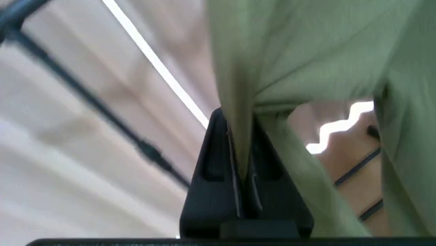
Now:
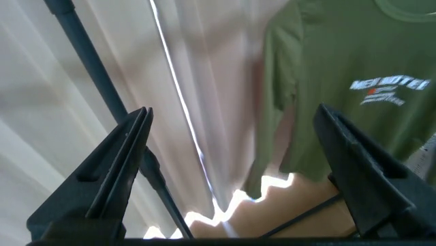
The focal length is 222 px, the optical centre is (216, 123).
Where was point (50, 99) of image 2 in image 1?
[84, 127]
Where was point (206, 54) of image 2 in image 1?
[191, 55]
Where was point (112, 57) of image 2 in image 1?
[117, 82]
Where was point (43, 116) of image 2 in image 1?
[85, 142]
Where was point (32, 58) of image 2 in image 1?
[63, 101]
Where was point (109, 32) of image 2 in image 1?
[107, 64]
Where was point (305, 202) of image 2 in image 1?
[349, 167]
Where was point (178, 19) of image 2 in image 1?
[156, 35]
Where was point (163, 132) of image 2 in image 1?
[180, 132]
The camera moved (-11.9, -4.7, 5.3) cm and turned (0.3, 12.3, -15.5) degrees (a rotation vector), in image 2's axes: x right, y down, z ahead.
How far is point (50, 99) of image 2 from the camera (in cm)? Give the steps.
Match in image 1: (84, 127)
Lens distortion: small
Corrected for the turn = (84, 127) rotated by (-0.3, -12.3, 15.5) degrees = (14, 80)
Disparity in x = 14 - 50 = -36 px
Pixels from centre = 14 - 216 = -202 px
Depth = (focal length × move right - pixels from centre × move ahead) / disparity = (222 × (-11.9) - (-202) × 5.3) / (-36) = (-2641.8 - (-1070.6)) / (-36) = -1571.2 / (-36) = 43.6 cm
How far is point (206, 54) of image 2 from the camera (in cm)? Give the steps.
Match in image 1: (191, 55)
Lens distortion: small
Corrected for the turn = (191, 55) rotated by (-0.3, -12.3, 15.5) degrees = (162, 43)
Disparity in x = 162 - 206 = -44 px
Pixels from centre = 162 - 216 = -54 px
Depth = (focal length × move right - pixels from centre × move ahead) / disparity = (222 × (-11.9) - (-54) × 5.3) / (-44) = (-2641.8 - (-286.2)) / (-44) = -2355.6 / (-44) = 53.5 cm
